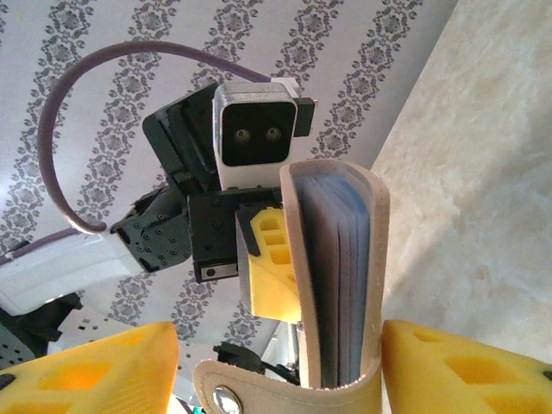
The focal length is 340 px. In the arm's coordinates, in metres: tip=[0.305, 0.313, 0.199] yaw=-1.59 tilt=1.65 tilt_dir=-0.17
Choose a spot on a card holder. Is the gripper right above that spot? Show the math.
Card holder: pixel (351, 361)
Spot straight below the gripper: (316, 353)
Gap right in the picture: about 0.005 m
Gap up in the picture: about -0.005 m
Picture right, in the arm's axes = (cos(yaw), sin(yaw)) = (cos(-1.59), sin(-1.59)) = (-0.019, -1.000)
Picture up, in the arm's axes = (-sin(yaw), cos(yaw)) = (1.000, -0.019)
Move = gap right * picture right + gap up * picture up = 0.005 * (-0.019, -1.000) + (-0.005) * (1.000, -0.019) = (-0.005, -0.005) m
Goal = tip + move = (0.305, 0.313) + (-0.005, -0.005) = (0.300, 0.308) m
Length of the move = sqrt((-0.005)^2 + (-0.005)^2) = 0.007 m
Lined up (within 0.02 m)? 0.007 < 0.02, so yes
